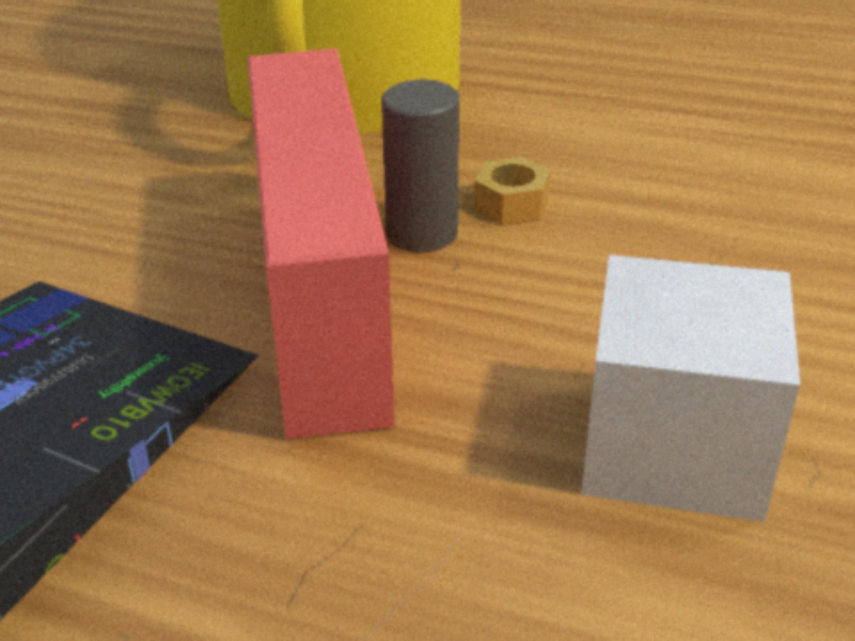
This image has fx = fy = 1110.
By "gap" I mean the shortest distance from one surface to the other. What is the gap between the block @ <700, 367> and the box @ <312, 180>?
4.2 centimetres
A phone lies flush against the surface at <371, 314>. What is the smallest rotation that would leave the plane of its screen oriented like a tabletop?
90°
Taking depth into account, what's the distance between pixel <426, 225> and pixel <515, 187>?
3.0 centimetres
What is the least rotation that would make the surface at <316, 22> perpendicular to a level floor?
0°
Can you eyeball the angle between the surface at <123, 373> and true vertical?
79°
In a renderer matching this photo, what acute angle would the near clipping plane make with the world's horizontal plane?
53°
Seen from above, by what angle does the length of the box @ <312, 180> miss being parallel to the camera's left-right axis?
80°
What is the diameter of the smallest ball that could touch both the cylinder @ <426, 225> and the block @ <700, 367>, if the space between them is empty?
6.6 centimetres
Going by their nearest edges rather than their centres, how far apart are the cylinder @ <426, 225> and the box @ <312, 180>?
0.9 centimetres
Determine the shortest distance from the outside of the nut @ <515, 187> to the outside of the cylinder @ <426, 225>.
0.9 centimetres
